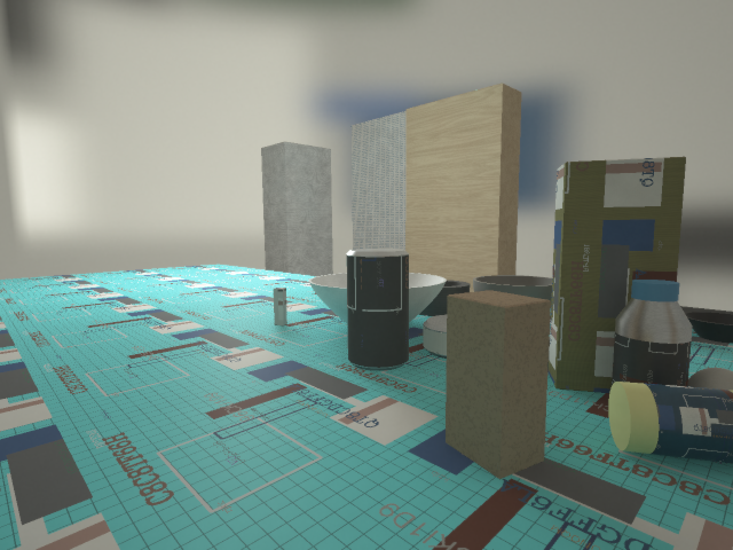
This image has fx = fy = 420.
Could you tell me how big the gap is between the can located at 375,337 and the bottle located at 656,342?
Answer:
18.6 cm.
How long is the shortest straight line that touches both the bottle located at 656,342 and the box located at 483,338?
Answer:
10.8 cm.
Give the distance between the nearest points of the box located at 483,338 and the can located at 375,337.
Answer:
13.8 cm.
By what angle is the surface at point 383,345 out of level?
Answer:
90°.
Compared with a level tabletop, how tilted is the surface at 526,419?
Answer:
90°.
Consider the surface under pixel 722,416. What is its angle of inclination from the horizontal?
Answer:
54°.
